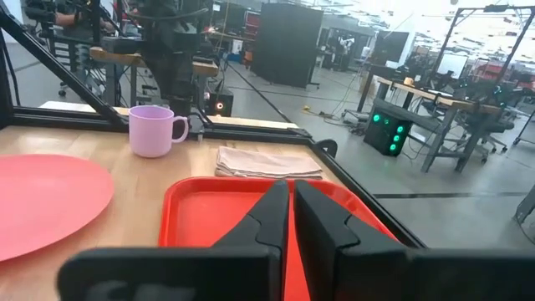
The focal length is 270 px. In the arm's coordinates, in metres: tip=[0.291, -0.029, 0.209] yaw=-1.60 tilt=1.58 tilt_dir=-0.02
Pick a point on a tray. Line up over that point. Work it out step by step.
Tray: at (209, 203)
Going straight down, the gripper lands: below the picture
Error right in the picture ~ -0.074 m
Error up in the picture ~ 0.295 m
Picture right, in the arm's axes = (cos(yaw), sin(yaw)) = (cos(-1.60), sin(-1.60)) = (-0.029, -1.000)
Picture up, in the arm's axes = (-sin(yaw), cos(yaw)) = (1.000, -0.029)
Move = error right * picture right + error up * picture up = -0.074 * (-0.029, -1.000) + 0.295 * (1.000, -0.029) = (0.297, 0.065) m
New position = tip + move = (0.291, -0.029) + (0.297, 0.065) = (0.588, 0.036) m
Length of the move = sqrt(0.297**2 + 0.065**2) = 0.304 m
Lined up before moving (within 0.02 m)? 0.304 >= 0.02, so no
